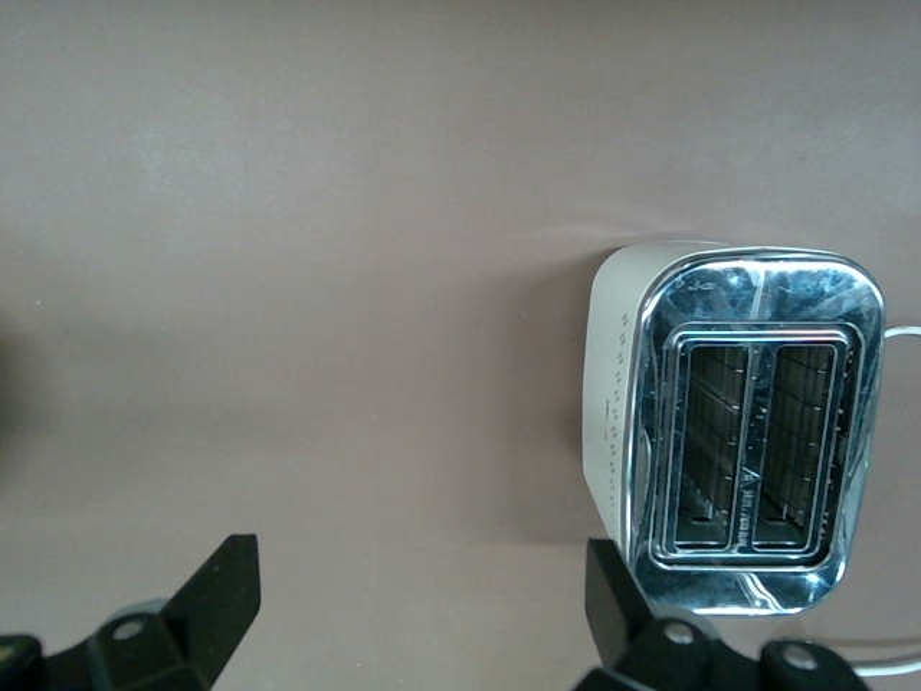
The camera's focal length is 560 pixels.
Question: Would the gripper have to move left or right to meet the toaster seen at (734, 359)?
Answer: Right.

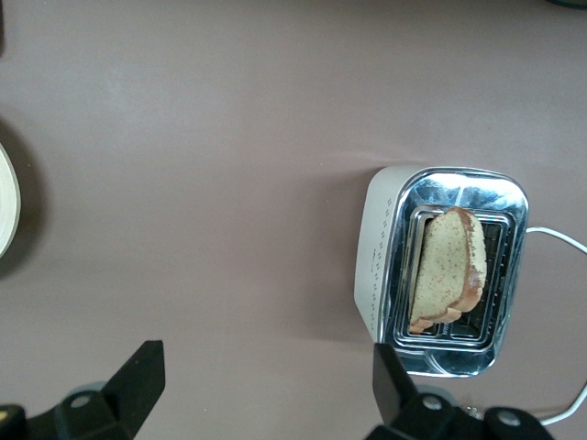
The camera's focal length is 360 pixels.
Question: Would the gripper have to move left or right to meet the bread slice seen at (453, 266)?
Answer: Right.

